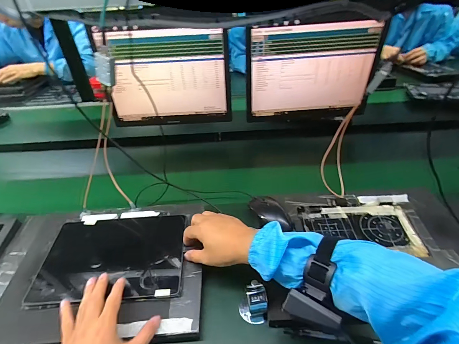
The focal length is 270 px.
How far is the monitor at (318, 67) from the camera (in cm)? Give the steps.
Edges: (246, 63), (378, 63)
True span ≈ 37.4 cm
Apparent span = 378 - 246 = 132 px
Depth = focal length · true span / apparent span = 270 · 37.4 / 132 = 76.5 cm
